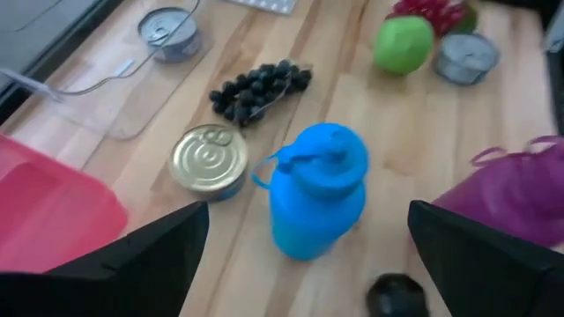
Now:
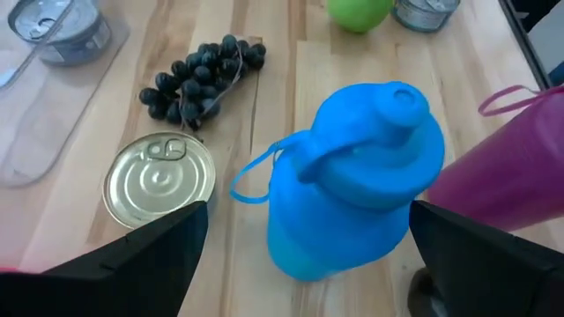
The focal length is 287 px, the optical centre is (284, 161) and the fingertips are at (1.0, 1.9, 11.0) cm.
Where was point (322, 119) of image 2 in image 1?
[299, 140]
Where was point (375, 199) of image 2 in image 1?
[322, 191]
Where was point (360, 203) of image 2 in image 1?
[315, 193]
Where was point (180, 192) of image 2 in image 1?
[219, 168]
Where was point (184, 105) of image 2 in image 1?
[238, 107]
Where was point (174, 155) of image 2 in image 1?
[222, 142]
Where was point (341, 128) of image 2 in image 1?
[306, 147]
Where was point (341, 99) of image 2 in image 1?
[312, 131]
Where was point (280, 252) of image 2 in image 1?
[278, 229]
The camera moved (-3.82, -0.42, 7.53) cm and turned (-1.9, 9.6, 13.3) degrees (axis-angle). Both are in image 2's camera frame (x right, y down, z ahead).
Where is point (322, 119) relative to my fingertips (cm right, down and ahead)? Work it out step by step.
Match in image 1: (299, 140)
Lens distortion: small
Without the rotation = (299, 140) rotated by (1.9, -9.6, -13.3) degrees = (245, 133)
Disparity in x = 245 - 322 = -77 px
Pixels from centre = 245 - 284 = -39 px
Depth = (focal length * move right - pixels from centre * move ahead) / disparity = (287 * (-3.82) - (-39) * 7.53) / (-77) = (-1096.34 - (-293.67)) / (-77) = -802.67 / (-77) = 10.4 cm
Right of the camera = (x - centre x) * depth / focal length = (322 - 284) * 10.4 / 287 = 1.4 cm
Down from the camera = (y - centre y) * depth / focal length = (119 - 161) * 10.4 / 287 = -1.5 cm
From the fingertips = (right, down, depth) - fingertips = (1.4, -1.5, 10.4) - (1.0, 1.9, 11.0) = (0.4, -3.4, -0.6) cm
Would the fingertips close on that exact spot? no
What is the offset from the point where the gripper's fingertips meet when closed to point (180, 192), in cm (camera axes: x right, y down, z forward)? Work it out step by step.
Match in image 1: (219, 168)
Lens distortion: small
Without the rotation = (219, 168) rotated by (1.9, -9.6, -13.3) degrees = (169, 180)
Disparity in y = 180 - 192 = -12 px
Pixels from centre = 180 - 161 = 19 px
Depth = (focal length * move down - pixels from centre * move ahead) / disparity = (287 * (-0.42) - 19 * 7.53) / (-12) = (-120.54 - 143.07) / (-12) = -263.61 / (-12) = 22.0 cm
Right of the camera = (x - centre x) * depth / focal length = (180 - 284) * 22.0 / 287 = -8.0 cm
Down from the camera = (y - centre y) * depth / focal length = (192 - 161) * 22.0 / 287 = 2.4 cm
From the fingertips = (right, down, depth) - fingertips = (-8.0, 2.4, 22.0) - (1.0, 1.9, 11.0) = (-9.0, 0.5, 11.0) cm
Would the fingertips close on that exact spot? no
